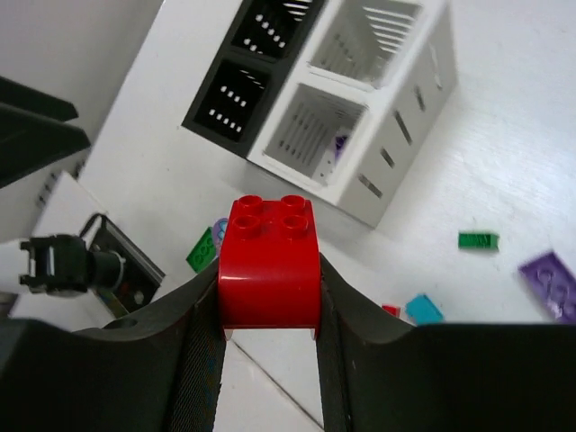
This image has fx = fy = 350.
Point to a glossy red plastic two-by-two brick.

(270, 261)

